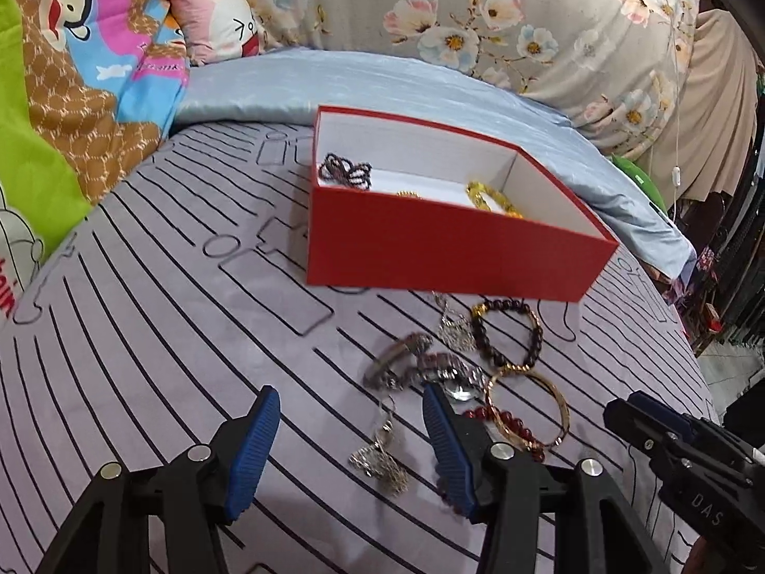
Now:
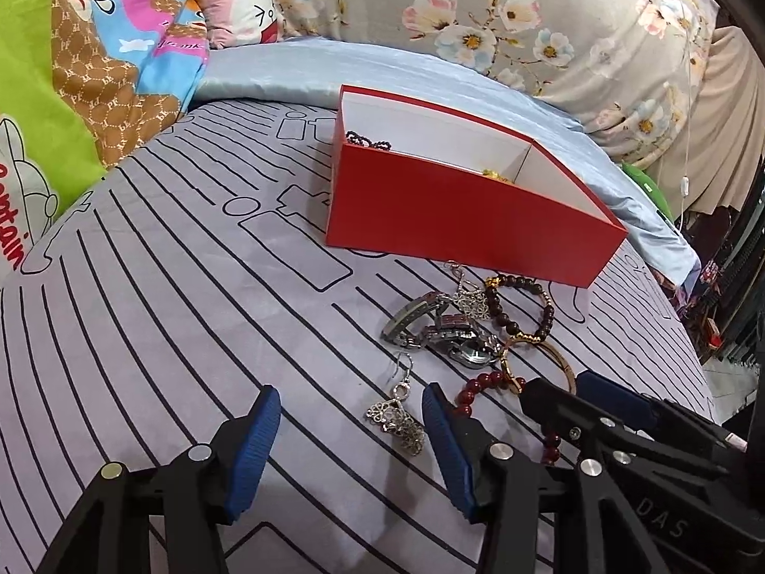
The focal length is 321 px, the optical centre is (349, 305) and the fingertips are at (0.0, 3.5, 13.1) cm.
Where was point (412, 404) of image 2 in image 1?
[395, 445]
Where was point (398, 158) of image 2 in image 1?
[374, 199]
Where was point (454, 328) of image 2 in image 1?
[437, 369]
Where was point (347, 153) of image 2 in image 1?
[321, 194]
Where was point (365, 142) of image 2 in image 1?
[346, 165]
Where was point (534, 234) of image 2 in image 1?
[522, 257]
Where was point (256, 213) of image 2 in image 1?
[236, 252]
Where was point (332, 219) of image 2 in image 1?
[311, 257]
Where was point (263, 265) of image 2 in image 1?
[245, 311]
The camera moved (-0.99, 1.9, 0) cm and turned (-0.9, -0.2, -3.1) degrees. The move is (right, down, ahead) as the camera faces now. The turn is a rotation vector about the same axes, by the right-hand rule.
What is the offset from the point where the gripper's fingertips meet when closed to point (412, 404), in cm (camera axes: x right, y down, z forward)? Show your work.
Match in image 1: (395, 445)
Lens distortion: too large to triangulate
Estimated depth ≈ 13.7 cm
Right of the camera ≈ 2.8 cm
Down from the camera ≈ 4.4 cm
Offset = (right, down, depth) - fingertips = (2.8, 4.4, 13.7) - (0.0, 3.5, 13.1) = (2.8, 0.9, 0.6) cm
Between the fingers? maybe
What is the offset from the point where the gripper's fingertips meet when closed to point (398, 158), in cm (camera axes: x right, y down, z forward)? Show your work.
Match in image 1: (374, 199)
Lens distortion: too large to triangulate
Estimated depth ≈ 14.6 cm
Right of the camera ≈ 2.5 cm
Down from the camera ≈ -7.3 cm
Offset = (right, down, depth) - fingertips = (2.5, -7.3, 14.6) - (0.0, 3.5, 13.1) = (2.5, -10.8, 1.5) cm
Between the fingers? no
